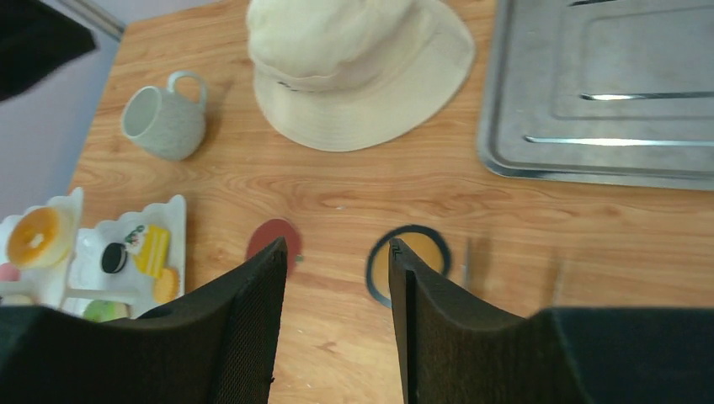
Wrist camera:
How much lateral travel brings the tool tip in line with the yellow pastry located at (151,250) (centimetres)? 26.5 centimetres to the left
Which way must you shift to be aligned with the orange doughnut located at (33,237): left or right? left
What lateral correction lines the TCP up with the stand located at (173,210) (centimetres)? 24.8 centimetres to the left
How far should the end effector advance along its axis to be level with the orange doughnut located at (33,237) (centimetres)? 12.8 centimetres
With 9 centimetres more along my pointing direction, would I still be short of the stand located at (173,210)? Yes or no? yes
